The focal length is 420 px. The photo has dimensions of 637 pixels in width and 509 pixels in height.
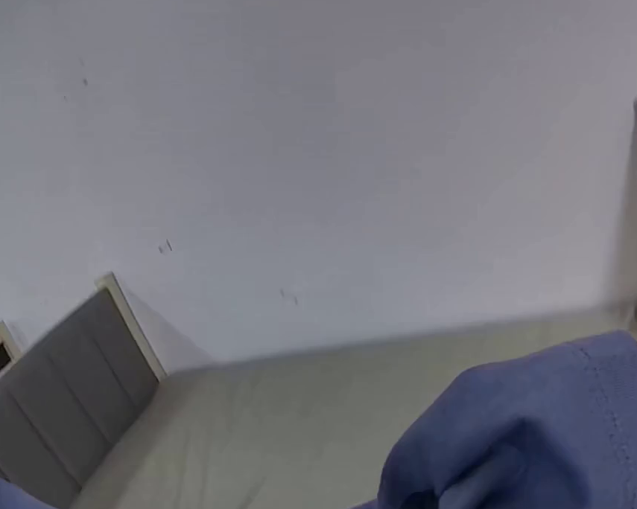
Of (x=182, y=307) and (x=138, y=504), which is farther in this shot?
(x=182, y=307)

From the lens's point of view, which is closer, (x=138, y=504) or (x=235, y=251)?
(x=138, y=504)

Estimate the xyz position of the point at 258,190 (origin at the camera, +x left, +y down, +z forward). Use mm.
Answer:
(153, -161, 1067)

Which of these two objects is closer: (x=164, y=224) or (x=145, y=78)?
(x=145, y=78)

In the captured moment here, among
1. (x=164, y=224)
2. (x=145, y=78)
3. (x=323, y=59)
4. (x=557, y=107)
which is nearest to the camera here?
(x=557, y=107)

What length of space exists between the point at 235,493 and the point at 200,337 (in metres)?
0.623

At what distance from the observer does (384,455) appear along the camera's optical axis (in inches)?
27.84

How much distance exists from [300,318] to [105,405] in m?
0.652

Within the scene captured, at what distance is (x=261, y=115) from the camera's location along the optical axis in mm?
996

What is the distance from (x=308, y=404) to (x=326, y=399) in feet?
0.155

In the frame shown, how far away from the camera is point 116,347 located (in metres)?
1.250

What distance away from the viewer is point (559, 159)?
0.817 metres

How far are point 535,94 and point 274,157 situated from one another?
609 millimetres

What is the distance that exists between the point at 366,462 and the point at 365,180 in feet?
2.010

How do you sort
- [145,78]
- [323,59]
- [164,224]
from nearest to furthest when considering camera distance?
[323,59]
[145,78]
[164,224]

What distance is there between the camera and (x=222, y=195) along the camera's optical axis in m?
1.103

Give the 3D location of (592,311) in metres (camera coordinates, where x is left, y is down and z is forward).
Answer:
(-0.661, 0.126, 0.869)

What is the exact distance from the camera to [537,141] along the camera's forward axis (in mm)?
821

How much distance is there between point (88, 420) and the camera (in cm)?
106.3

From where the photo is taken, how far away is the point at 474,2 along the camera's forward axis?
0.762 m

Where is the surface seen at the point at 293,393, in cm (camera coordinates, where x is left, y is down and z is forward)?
(7.0, 33.4, 100.7)

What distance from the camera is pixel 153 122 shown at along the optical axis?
1.088 meters

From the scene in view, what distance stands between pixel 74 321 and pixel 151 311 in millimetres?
265
